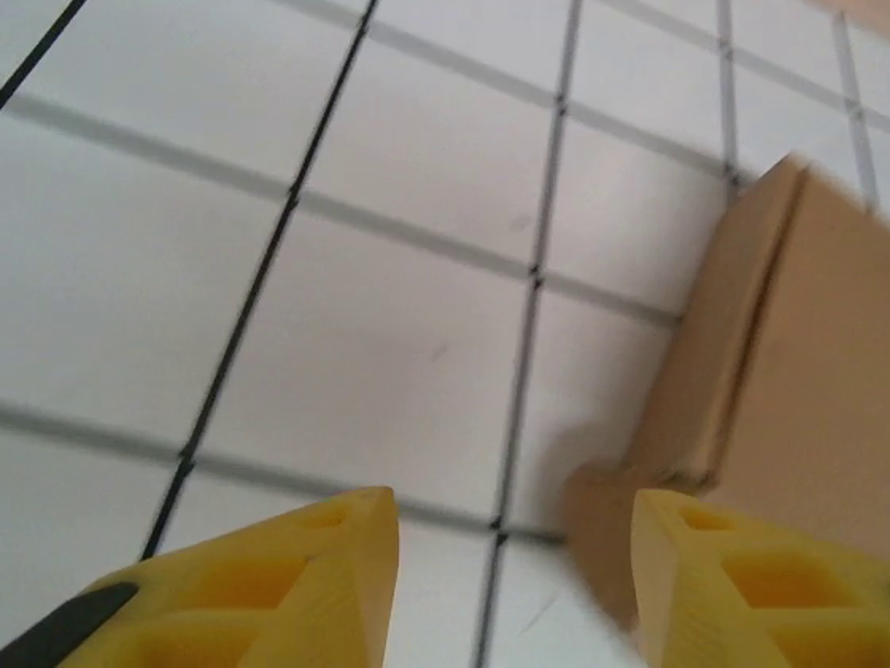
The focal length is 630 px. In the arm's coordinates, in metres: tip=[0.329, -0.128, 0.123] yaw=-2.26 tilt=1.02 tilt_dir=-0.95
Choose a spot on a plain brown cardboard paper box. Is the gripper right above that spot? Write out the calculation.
Plain brown cardboard paper box: at (859, 382)
Going straight down, the gripper lands at: (366, 577)
Gap right in the picture ≈ 0.157 m
Gap up in the picture ≈ 0.064 m
Picture right, in the arm's axes = (cos(yaw), sin(yaw)) = (cos(-2.26), sin(-2.26)) = (-0.636, -0.772)
Picture up, in the arm's axes = (-sin(yaw), cos(yaw)) = (0.772, -0.636)
Move = gap right × picture right + gap up × picture up = 0.157 × (-0.636, -0.772) + 0.064 × (0.772, -0.636) = (-0.050, -0.162) m
Target = tip + move = (0.329, -0.128) + (-0.050, -0.162) = (0.279, -0.290) m
Distance to move = √((-0.050)² + (-0.162)²) = 0.170 m
Lined up (within 0.02 m)? 0.170 ≥ 0.02, so no
